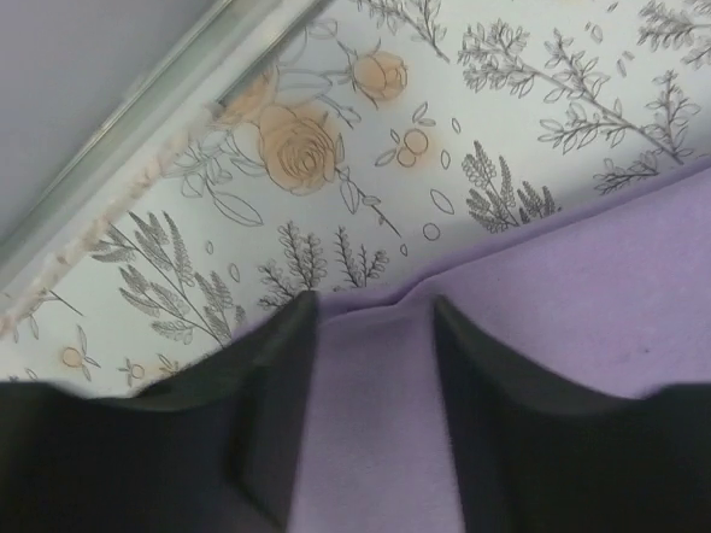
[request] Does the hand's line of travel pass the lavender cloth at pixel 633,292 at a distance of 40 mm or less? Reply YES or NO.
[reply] NO
